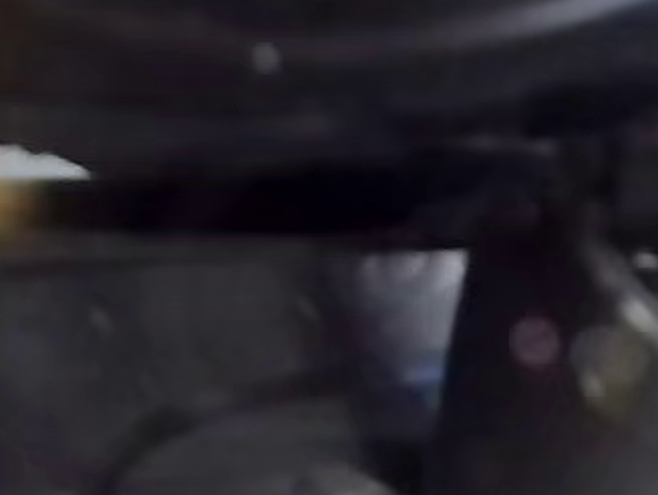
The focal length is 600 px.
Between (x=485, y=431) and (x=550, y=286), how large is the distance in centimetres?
1.8

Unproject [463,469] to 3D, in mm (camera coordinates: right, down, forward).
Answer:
(15, 25, 65)

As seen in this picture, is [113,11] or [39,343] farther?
[39,343]

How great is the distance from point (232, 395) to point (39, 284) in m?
0.027

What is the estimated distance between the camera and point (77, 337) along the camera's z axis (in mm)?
70

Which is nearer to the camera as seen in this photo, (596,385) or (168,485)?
(596,385)

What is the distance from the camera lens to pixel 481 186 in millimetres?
65

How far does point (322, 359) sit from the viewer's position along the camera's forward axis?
0.077 metres

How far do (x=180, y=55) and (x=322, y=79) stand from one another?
0.46 inches

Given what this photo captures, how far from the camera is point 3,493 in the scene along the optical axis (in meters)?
0.079

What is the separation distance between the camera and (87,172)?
6.8cm

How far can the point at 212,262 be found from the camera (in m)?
0.069

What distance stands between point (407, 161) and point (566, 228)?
0.018 metres

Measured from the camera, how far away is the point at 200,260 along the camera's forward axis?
69 millimetres

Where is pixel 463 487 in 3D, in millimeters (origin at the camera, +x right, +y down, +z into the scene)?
(15, 27, 66)

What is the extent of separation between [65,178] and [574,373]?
6.2 cm

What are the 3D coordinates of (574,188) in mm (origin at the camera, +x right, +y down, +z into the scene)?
(22, -5, 55)

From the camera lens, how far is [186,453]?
0.079 metres

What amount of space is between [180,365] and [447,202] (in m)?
0.038

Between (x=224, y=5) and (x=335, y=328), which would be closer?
(x=224, y=5)

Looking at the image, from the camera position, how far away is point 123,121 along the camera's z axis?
0.058m
